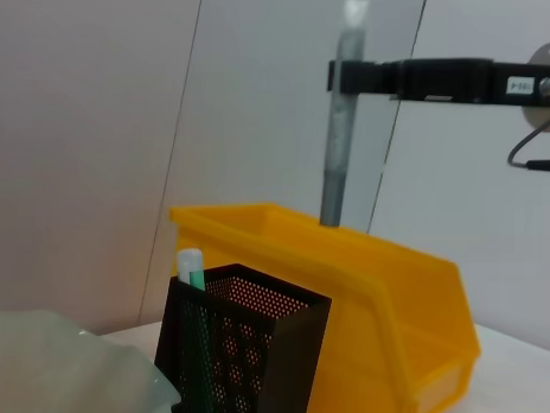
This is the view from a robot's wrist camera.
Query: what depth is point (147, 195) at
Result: About 60.0 centimeters
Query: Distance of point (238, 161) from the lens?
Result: About 69.1 centimeters
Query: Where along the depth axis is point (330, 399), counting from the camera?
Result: About 49.0 centimeters
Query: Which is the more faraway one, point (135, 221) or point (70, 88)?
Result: Point (135, 221)
